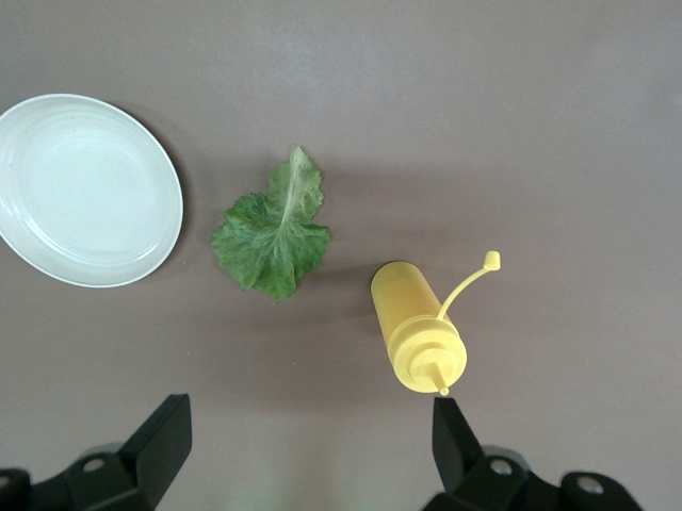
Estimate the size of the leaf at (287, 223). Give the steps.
Actual size: about 13.9 cm
Opposite edges: (234, 277), (321, 190)
Size in the image = sqrt((321 - 234)^2 + (277 - 190)^2) = 123 px
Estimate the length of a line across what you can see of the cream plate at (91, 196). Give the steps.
Actual size: about 19.9 cm
Opposite edges: (91, 98), (91, 286)
Size in the image = 286 - 98 = 188 px
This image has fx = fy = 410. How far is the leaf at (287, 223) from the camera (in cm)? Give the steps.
Distance from the camera = focal length * actual size / size in the image = 410 * 13.9 / 123 = 46.3 cm
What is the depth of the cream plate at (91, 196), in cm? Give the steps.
Distance from the camera = focal length * actual size / size in the image = 410 * 19.9 / 188 = 43.4 cm
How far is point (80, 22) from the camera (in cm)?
39.0
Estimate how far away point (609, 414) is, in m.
0.576
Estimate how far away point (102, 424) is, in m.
0.539
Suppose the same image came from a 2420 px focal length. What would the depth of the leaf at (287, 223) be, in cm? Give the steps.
Distance from the camera = focal length * actual size / size in the image = 2420 * 13.9 / 123 = 273.5 cm
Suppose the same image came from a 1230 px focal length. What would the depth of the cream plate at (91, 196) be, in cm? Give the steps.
Distance from the camera = focal length * actual size / size in the image = 1230 * 19.9 / 188 = 130.2 cm
